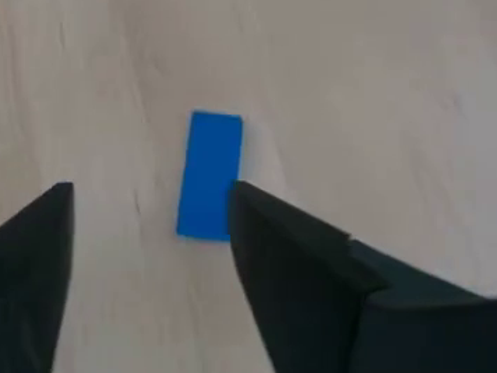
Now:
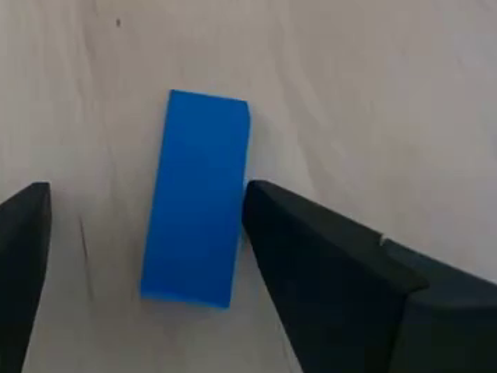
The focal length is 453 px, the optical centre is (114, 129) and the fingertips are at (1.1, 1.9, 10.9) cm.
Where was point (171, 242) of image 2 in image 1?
[192, 207]
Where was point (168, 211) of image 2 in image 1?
[191, 193]
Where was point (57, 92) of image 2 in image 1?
[119, 112]
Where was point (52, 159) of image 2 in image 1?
[116, 157]
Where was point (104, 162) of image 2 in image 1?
[149, 157]
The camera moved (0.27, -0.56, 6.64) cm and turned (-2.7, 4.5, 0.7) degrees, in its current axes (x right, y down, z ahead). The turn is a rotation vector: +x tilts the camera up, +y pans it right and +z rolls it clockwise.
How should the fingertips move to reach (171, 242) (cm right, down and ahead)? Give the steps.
Same point in image 1: (192, 207)
Lens distortion: small
With the camera's turn undone = (192, 207) rotated by (2.7, -4.5, -0.7) degrees = (156, 184)
Disparity in y = 184 - 242 = -58 px
Pixels from centre = 184 - 129 = 55 px
Depth = (focal length × move down - pixels from centre × move ahead) / disparity = (453 × (-0.56) - 55 × 6.64) / (-58) = (-253.68 - 365.2) / (-58) = -618.88 / (-58) = 10.7 cm
Right of the camera = (x - centre x) × depth / focal length = (171 - 114) × 10.7 / 453 = 1.3 cm
Down from the camera = (y - centre y) × depth / focal length = (242 - 129) × 10.7 / 453 = 2.7 cm
Offset = (right, down, depth) - fingertips = (1.3, 2.7, 10.7) - (1.1, 1.9, 10.9) = (0.2, 0.8, -0.2) cm
Between the fingers? yes
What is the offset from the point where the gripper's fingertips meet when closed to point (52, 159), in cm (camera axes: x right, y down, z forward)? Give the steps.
Same point in image 1: (116, 157)
Lens distortion: small
With the camera's turn undone = (116, 157) rotated by (2.7, -4.5, -0.7) degrees = (81, 136)
Disparity in x = 81 - 52 = 29 px
Pixels from centre = 81 - 114 = -33 px
Depth = (focal length × move right - pixels from centre × move ahead) / disparity = (453 × 0.27 - (-33) × 6.64) / 29 = (122.31 - (-219.12)) / 29 = 341.43 / 29 = 11.8 cm
Right of the camera = (x - centre x) × depth / focal length = (52 - 114) × 11.8 / 453 = -1.6 cm
Down from the camera = (y - centre y) × depth / focal length = (159 - 129) × 11.8 / 453 = 0.8 cm
Offset = (right, down, depth) - fingertips = (-1.6, 0.8, 11.8) - (1.1, 1.9, 10.9) = (-2.7, -1.1, 0.9) cm
Between the fingers? maybe
